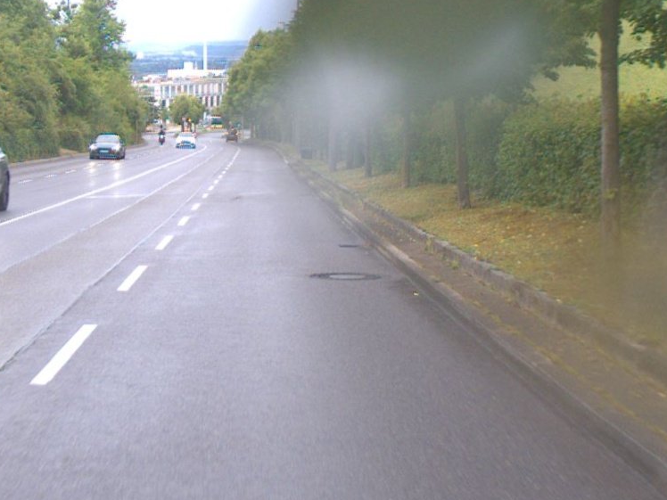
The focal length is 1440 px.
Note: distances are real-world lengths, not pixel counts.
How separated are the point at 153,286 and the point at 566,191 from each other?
6.01 m

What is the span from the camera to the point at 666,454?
273 inches

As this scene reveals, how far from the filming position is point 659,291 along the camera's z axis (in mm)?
11076

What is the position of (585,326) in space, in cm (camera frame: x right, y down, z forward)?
(182, 53, 1060)

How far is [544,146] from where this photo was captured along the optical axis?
20034mm

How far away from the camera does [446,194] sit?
2797cm

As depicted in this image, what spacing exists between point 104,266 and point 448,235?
4500mm

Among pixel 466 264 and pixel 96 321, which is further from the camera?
pixel 466 264

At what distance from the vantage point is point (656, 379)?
28.5 feet

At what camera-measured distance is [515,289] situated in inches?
526

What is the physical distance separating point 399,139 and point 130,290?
24.9 metres

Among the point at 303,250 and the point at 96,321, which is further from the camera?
the point at 303,250

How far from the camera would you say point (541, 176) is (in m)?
20.4

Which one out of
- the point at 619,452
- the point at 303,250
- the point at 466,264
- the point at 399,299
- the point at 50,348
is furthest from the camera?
the point at 303,250

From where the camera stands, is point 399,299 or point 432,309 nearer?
point 432,309

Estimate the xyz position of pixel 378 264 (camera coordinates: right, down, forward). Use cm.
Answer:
(59, 18, 1929)

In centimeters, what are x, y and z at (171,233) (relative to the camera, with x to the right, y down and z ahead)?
(-282, -28, 2495)

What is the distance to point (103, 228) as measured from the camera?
2562 centimetres

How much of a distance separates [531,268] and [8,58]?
67928 millimetres

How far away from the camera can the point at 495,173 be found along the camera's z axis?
24.0m

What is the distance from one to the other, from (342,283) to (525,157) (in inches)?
233

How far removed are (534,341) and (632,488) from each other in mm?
3914

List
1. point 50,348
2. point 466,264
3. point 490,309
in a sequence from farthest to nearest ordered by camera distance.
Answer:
1. point 466,264
2. point 490,309
3. point 50,348
